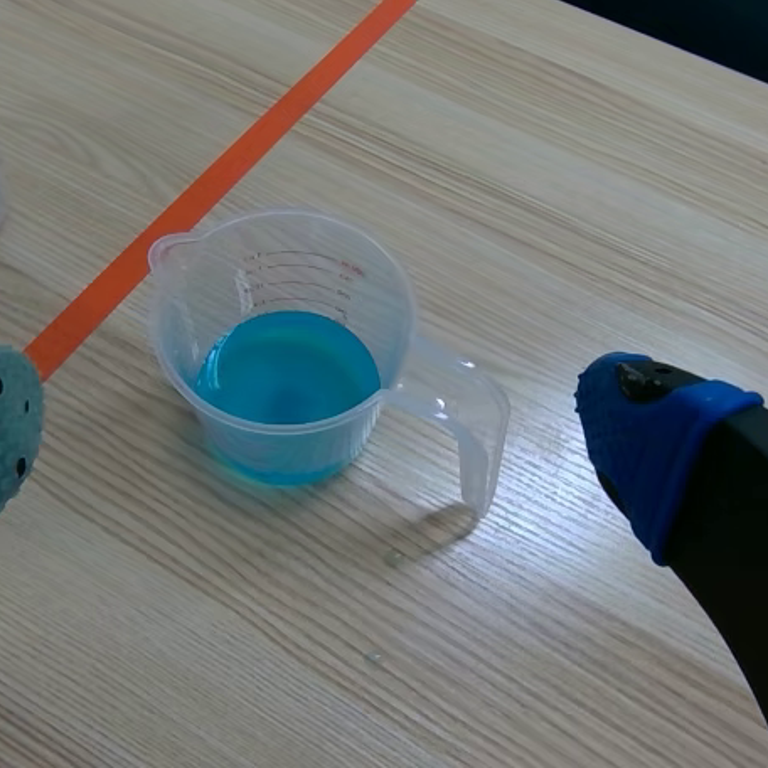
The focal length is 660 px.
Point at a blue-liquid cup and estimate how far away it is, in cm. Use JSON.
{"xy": [270, 261], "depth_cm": 26.5}
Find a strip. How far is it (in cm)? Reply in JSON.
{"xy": [56, 342], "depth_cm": 31.2}
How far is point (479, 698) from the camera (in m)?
0.254
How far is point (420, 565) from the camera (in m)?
0.277
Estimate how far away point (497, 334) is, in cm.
33.7
